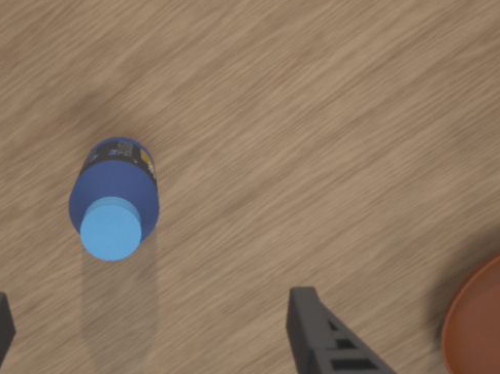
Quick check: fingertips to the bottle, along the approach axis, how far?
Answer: ~12.3 centimeters
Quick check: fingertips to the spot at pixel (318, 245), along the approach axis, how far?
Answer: ~22.9 centimeters
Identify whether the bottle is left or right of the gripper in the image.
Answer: left
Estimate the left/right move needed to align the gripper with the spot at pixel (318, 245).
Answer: 11.6 centimeters to the right
